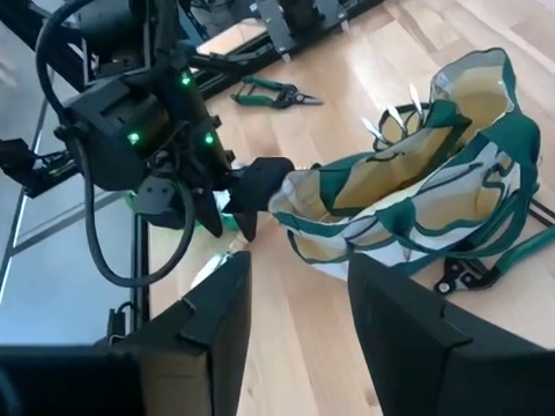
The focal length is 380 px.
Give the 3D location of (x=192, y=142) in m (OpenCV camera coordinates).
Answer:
(-0.077, -0.059, 0.338)

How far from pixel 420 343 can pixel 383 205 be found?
0.209 m

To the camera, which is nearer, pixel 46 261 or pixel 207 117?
pixel 207 117

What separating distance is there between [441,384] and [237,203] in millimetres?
321

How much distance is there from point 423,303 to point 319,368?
1.049 feet

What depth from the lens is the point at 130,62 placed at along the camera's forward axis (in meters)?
0.294

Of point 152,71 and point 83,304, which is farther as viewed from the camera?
point 83,304

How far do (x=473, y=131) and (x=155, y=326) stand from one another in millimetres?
303

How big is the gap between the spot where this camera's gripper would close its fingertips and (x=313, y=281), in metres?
0.311

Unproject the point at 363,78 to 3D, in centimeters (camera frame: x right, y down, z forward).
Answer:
(12.3, -18.7, 53.9)

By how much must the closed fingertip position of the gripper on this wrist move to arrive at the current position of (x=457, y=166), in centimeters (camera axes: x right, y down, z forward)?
(11.6, -4.6, 15.1)

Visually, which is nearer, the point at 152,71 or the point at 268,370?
the point at 152,71

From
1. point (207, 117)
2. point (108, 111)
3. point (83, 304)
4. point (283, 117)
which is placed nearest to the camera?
point (108, 111)

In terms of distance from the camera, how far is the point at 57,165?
74.5 cm

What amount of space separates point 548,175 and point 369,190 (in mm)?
195

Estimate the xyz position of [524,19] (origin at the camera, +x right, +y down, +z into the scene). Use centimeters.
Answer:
(31.1, -23.8, 47.3)

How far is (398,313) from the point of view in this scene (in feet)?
0.246

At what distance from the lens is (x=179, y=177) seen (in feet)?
1.102

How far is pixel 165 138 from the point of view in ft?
1.007

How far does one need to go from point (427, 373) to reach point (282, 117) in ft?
1.743

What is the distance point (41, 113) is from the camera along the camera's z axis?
122.55 inches

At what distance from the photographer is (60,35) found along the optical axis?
1.768ft

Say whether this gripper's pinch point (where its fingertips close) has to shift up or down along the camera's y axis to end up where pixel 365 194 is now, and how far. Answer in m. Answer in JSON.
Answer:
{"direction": "up", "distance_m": 0.029}

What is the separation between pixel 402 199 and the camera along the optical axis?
0.264 m

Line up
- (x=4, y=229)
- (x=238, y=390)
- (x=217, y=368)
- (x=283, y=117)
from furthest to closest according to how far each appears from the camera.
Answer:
(x=4, y=229) → (x=283, y=117) → (x=238, y=390) → (x=217, y=368)

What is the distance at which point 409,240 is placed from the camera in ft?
0.880

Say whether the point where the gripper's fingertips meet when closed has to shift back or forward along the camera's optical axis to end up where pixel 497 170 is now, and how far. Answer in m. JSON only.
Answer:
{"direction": "forward", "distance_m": 0.161}
